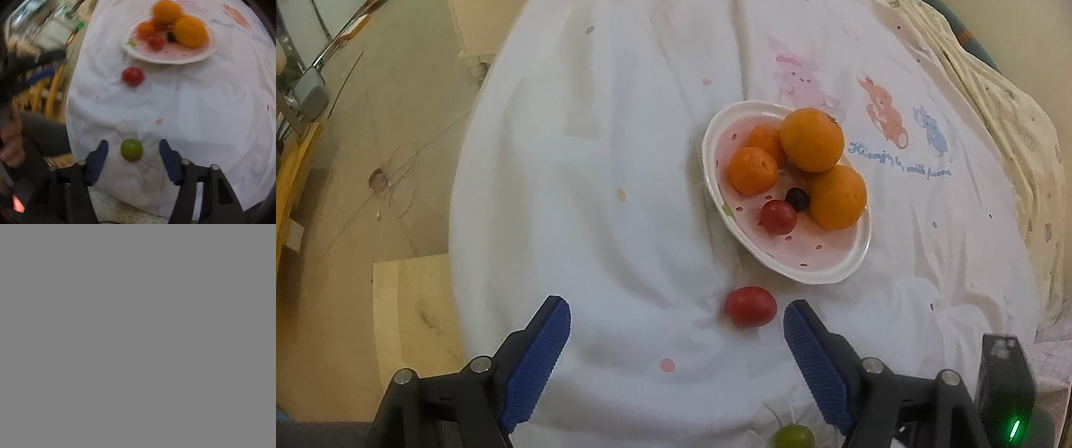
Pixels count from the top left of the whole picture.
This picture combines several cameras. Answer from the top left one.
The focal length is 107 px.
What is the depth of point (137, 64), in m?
0.18
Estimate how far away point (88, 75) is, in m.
0.21
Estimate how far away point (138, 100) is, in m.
0.17
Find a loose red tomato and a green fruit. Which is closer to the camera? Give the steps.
Loose red tomato: at (132, 76), depth ≈ 16.2 cm
Green fruit: at (131, 150), depth ≈ 13.0 cm
Compare the depths: 13.0 < 16.2
Closer: green fruit
